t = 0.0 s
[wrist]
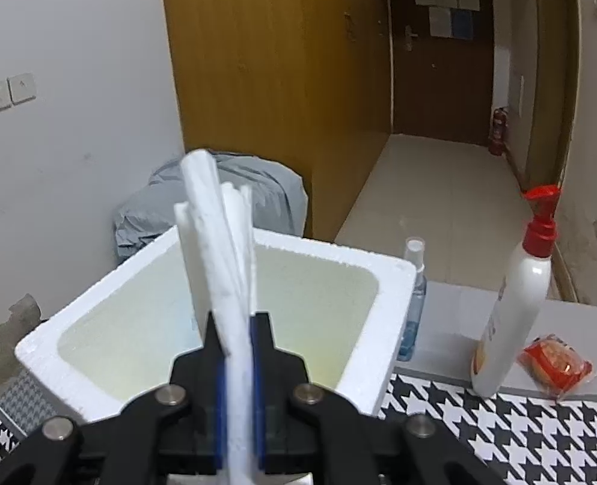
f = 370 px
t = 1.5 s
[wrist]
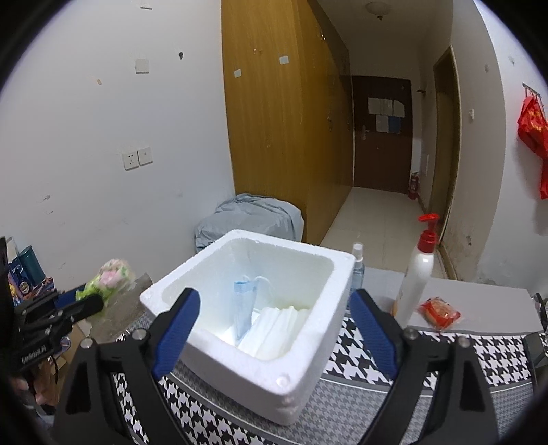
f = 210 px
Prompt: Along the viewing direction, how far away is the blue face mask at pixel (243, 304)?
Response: ~11.3in.

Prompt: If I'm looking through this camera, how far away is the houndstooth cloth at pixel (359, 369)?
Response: ~9.5in.

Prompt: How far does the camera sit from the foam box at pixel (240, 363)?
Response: ~4.8in.

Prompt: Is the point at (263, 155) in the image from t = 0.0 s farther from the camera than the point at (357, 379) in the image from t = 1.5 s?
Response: Yes.

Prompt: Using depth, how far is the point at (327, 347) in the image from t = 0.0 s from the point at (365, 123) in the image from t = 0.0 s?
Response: ~90.3in.

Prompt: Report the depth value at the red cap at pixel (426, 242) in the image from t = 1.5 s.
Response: ~9.1in.

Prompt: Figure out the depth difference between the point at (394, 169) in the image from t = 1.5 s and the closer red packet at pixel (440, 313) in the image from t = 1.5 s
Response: ~111.3in.

